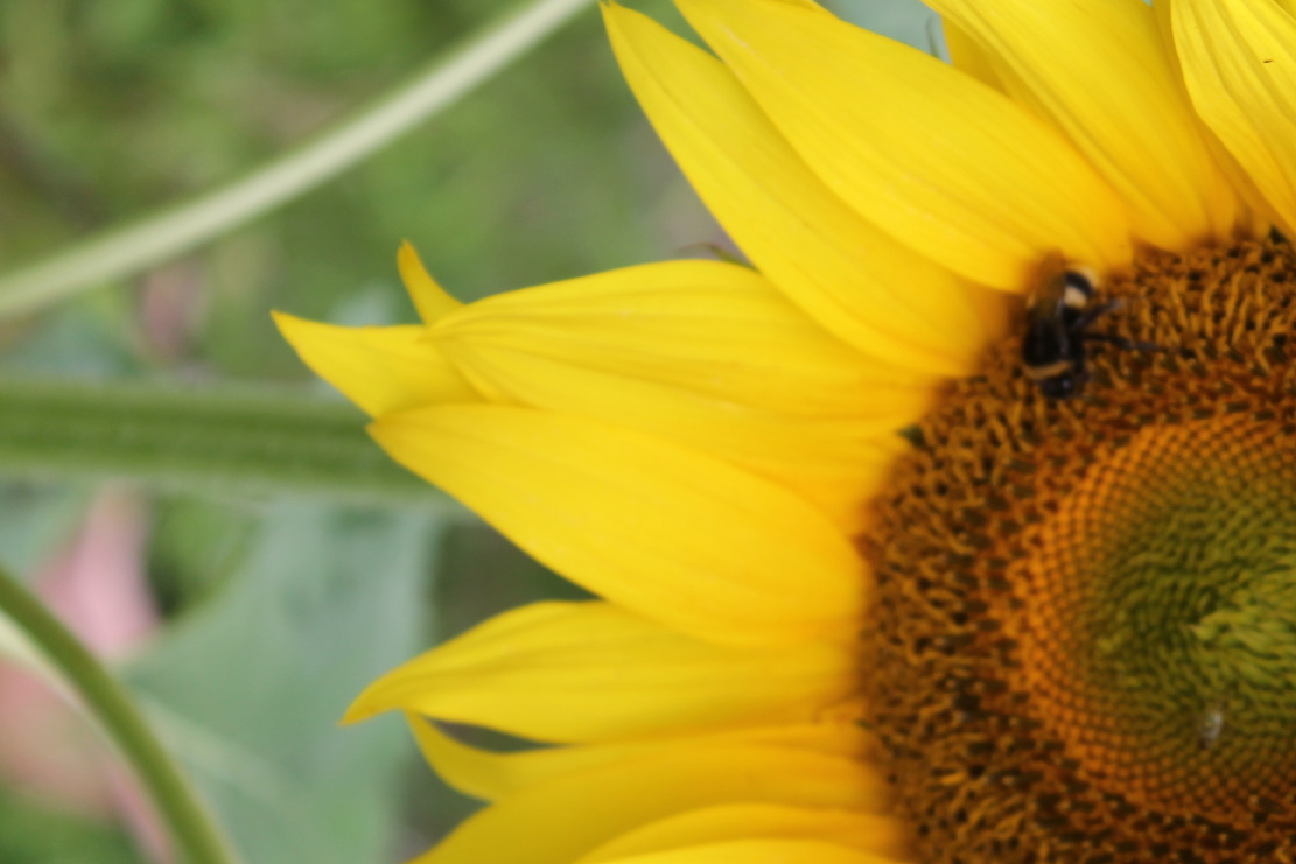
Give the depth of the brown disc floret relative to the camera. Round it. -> about 0.26 metres
